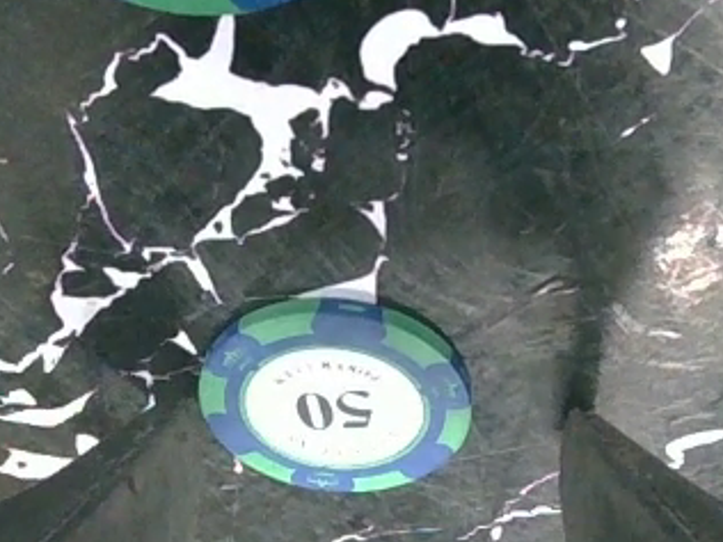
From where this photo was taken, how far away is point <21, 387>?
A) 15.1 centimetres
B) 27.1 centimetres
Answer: A
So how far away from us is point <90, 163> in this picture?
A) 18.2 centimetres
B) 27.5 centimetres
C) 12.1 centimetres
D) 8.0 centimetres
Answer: C
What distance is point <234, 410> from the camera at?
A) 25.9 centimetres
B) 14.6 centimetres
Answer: B
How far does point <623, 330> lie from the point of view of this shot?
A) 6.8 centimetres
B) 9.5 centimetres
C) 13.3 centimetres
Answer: C
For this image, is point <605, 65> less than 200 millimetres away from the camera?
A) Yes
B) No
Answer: A
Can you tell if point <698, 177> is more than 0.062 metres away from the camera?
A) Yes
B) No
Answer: A
